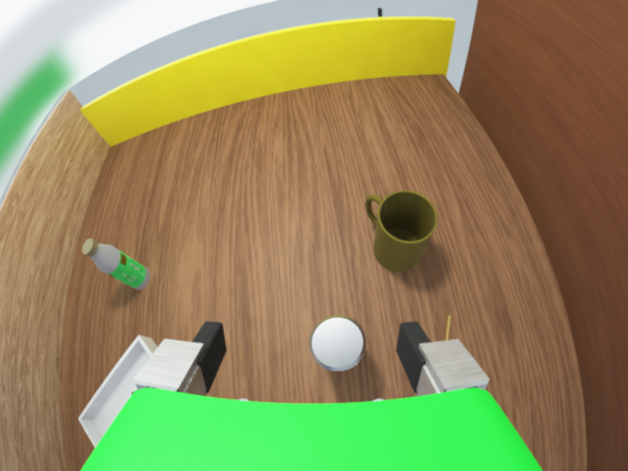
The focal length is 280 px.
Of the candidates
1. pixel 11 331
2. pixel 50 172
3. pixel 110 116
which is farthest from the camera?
pixel 110 116

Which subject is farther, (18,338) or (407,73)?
(407,73)

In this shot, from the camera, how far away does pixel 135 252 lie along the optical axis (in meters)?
0.550

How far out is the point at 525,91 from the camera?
0.464 m

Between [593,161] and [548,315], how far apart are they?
294 millimetres

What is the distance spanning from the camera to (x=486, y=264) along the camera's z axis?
437 mm

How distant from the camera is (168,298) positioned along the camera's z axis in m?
0.490

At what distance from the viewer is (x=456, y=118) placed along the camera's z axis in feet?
1.978

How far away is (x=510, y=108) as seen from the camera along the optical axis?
1.773 ft

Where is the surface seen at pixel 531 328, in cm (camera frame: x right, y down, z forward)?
(37.3, 15.9, 37.2)

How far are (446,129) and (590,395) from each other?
699mm

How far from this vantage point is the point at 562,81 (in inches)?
13.41

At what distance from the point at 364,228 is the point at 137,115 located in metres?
0.740

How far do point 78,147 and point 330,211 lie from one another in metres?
0.764

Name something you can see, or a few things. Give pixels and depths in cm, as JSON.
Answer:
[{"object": "can", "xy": [338, 342], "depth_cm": 30.6}, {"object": "mug", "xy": [402, 224], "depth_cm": 47.4}, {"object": "bottle", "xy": [117, 264], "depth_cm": 42.6}]

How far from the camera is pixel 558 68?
33.6 centimetres

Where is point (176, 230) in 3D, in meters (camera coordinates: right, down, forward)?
(-0.294, -0.012, 0.560)

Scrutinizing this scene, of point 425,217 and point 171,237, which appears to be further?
point 171,237
